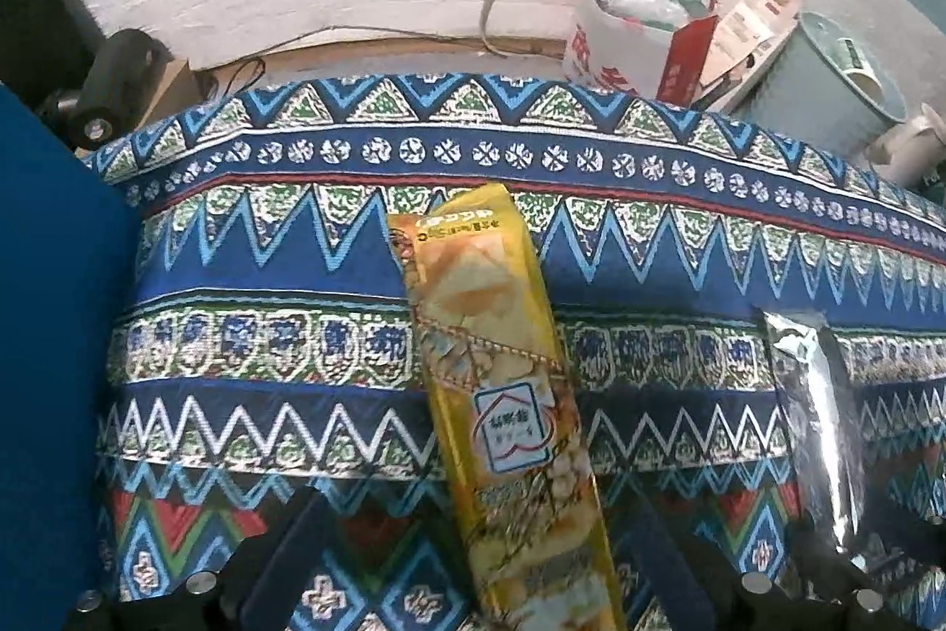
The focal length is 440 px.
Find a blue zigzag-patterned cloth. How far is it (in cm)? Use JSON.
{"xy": [696, 245], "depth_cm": 16.5}
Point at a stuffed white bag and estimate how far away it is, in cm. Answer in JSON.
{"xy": [624, 30], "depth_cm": 38.4}
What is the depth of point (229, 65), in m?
0.59
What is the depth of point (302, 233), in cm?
14.7
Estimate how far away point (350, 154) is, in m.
0.15
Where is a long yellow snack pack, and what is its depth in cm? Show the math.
Location: (517, 476)
Edges: (454, 511), (594, 477)
Span in the image = sqrt((594 - 454)^2 + (511 - 477)^2) = 144 px
True span ≈ 4.0 cm
Depth = focal length * true span / span in the image = 440 * 4.0 / 144 = 12.2 cm
